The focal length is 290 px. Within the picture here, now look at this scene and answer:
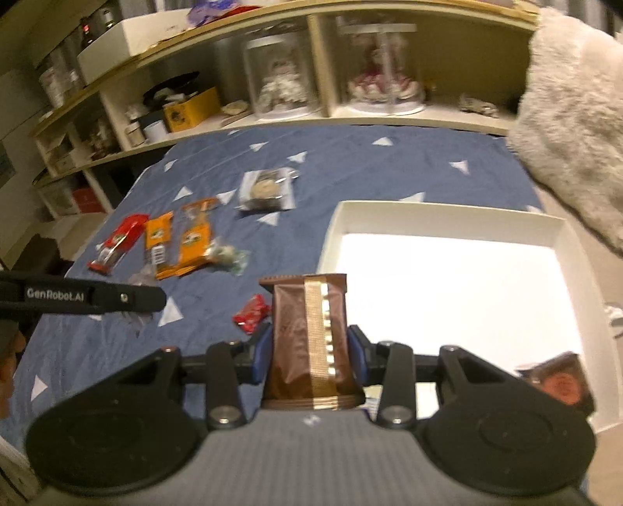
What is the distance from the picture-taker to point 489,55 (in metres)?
0.535

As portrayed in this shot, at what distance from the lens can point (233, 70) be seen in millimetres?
803

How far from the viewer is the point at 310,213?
1.377ft

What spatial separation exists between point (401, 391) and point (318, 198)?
0.395m

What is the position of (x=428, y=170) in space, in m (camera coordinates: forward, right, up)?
(0.440, 0.197, 0.157)

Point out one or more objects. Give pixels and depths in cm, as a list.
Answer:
- small red candy (251, 313): 31.8 cm
- blue bedspread (389, 183): 43.5 cm
- brown chocolate bar (310, 343): 12.4 cm
- white tray (448, 222): 33.8 cm

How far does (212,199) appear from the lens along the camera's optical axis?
0.446 m

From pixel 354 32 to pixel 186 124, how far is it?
22.07 inches

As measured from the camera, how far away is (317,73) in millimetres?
531

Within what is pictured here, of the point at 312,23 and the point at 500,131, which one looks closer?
the point at 312,23

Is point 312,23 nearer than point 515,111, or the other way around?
point 312,23

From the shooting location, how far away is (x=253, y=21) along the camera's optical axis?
1.474 ft

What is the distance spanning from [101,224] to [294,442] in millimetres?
1356

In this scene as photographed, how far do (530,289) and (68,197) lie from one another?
1.806 meters

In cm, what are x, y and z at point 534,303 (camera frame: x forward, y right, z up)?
(26.6, 26.6, -4.6)

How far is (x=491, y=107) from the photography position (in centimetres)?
52.4

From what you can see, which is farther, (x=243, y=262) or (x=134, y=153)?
(x=134, y=153)

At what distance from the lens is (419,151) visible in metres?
0.474
